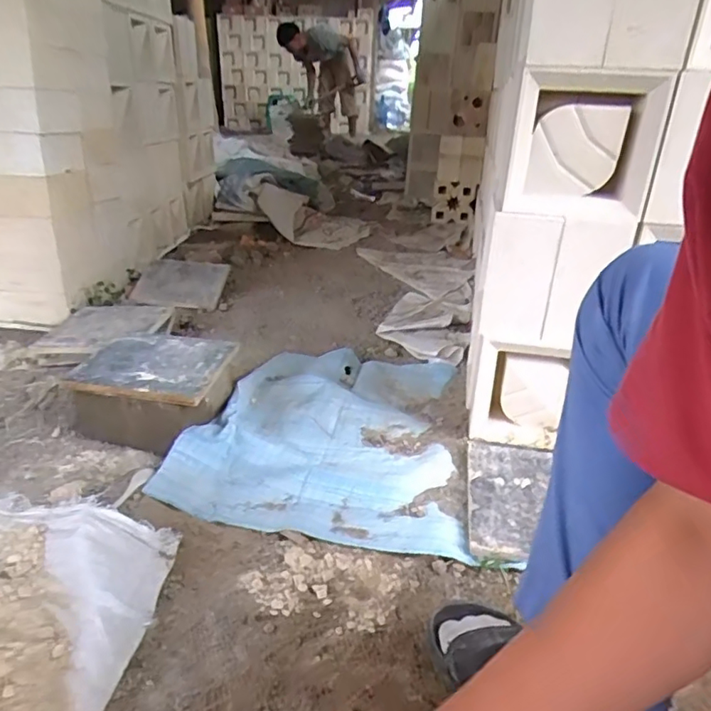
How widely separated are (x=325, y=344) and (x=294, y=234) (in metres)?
1.233

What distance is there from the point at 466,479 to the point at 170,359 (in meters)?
0.581

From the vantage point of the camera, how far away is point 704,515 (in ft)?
1.124

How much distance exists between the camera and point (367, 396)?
1.207 m

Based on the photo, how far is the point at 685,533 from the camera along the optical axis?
1.119 ft

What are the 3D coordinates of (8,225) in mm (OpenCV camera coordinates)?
(-803, -302, 1322)

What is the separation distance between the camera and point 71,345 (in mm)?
1261

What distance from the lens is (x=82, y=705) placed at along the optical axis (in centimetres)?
56.8

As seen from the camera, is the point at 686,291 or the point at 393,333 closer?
the point at 686,291

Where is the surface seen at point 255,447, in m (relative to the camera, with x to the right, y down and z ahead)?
(-0.173, 0.159, 0.991)

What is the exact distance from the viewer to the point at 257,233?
7.968 feet

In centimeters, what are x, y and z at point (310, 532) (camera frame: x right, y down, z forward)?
(-6.6, 26.0, 83.7)

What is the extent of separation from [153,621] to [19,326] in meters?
1.028

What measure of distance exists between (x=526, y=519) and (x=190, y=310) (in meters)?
1.126

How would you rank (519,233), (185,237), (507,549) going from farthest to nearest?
(185,237)
(519,233)
(507,549)

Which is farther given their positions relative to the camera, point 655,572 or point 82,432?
point 82,432

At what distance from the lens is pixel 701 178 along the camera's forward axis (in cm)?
23.8

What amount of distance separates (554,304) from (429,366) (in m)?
0.446

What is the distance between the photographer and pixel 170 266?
1.777 meters

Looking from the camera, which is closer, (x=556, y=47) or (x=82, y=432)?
(x=556, y=47)

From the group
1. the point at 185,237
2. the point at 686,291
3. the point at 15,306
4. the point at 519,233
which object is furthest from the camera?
the point at 185,237

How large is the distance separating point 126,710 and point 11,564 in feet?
0.875

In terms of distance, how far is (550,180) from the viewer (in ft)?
2.955
